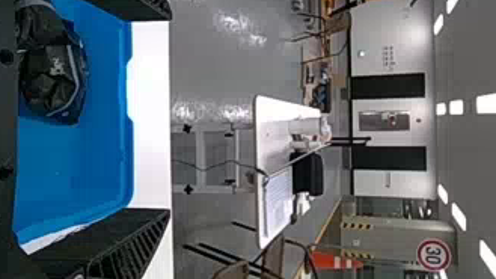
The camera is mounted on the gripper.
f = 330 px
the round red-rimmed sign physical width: 1.5ft
